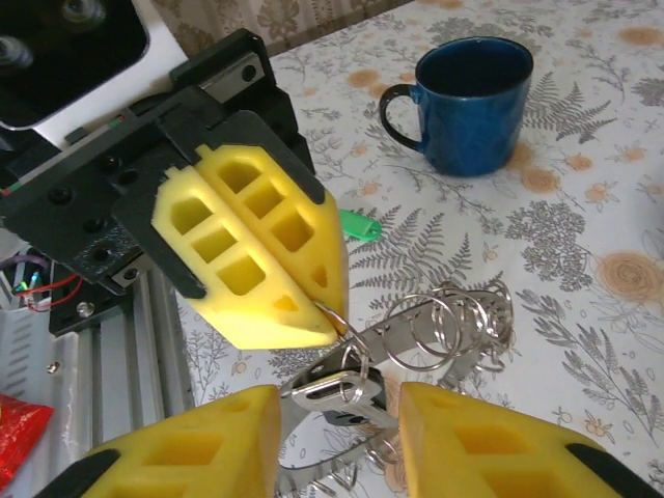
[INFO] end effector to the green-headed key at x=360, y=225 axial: 250 millimetres
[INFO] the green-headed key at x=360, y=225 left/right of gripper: right
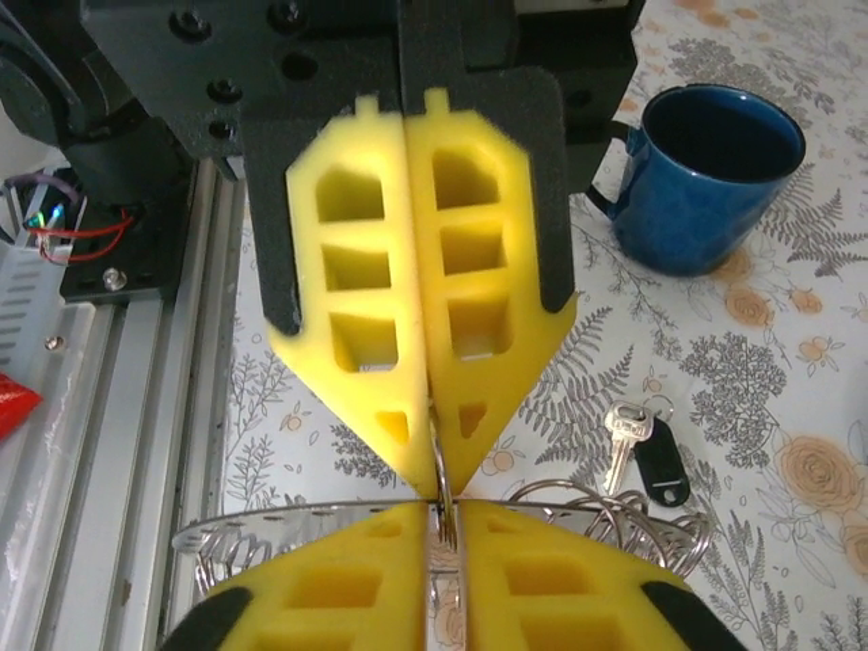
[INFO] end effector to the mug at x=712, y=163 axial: 285 millimetres
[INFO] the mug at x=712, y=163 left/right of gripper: right
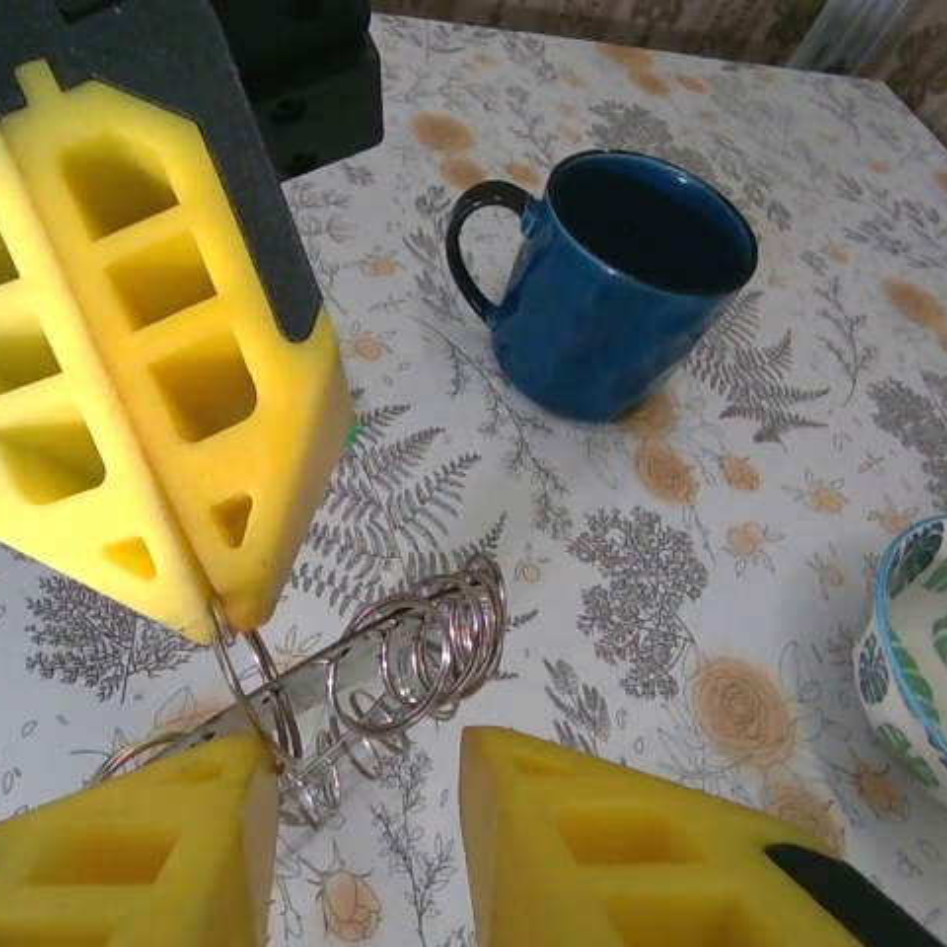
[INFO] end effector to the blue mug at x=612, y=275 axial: 214 millimetres
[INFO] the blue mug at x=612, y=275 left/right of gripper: right
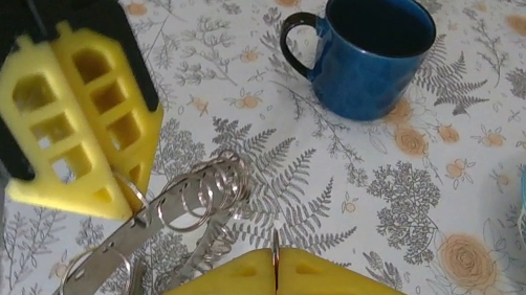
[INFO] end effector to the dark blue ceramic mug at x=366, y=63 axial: 219 millimetres
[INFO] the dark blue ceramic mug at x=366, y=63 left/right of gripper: right
